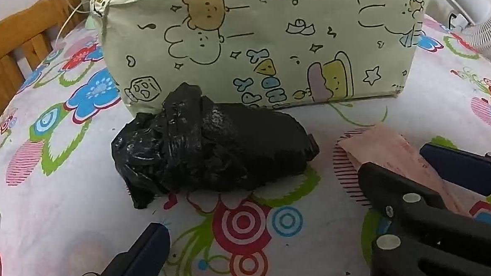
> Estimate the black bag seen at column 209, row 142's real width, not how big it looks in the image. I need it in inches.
1.9 inches
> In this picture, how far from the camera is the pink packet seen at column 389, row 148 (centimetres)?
13.9 centimetres
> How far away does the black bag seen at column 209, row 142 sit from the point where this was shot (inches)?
4.6 inches
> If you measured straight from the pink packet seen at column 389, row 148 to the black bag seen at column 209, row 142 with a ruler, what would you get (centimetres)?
9.9 centimetres
